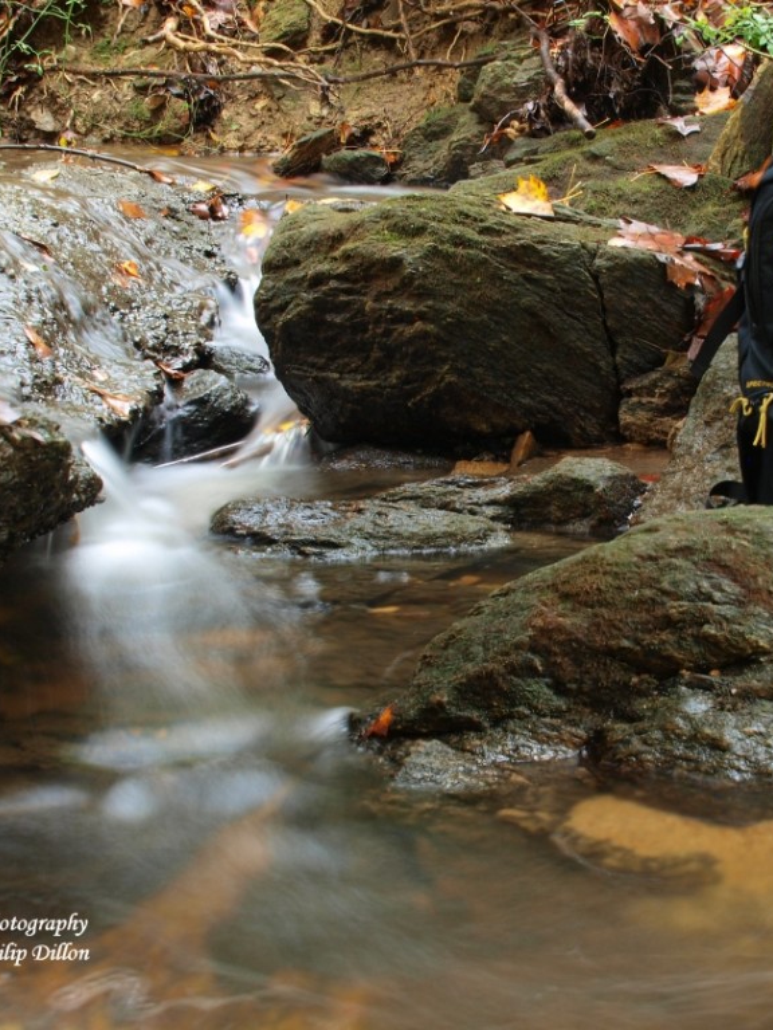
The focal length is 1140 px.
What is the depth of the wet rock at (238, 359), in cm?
585.9
